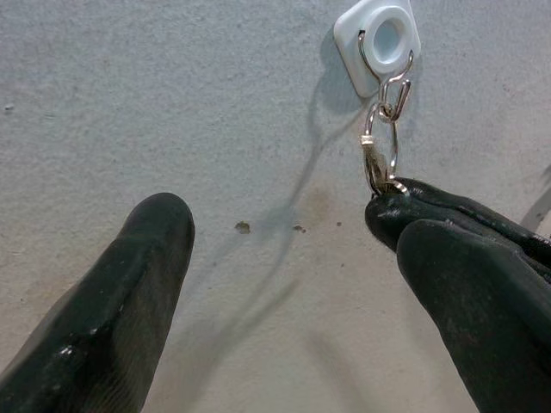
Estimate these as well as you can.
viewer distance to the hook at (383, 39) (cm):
16.7
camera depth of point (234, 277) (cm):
20.0
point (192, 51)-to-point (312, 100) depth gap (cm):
3.1
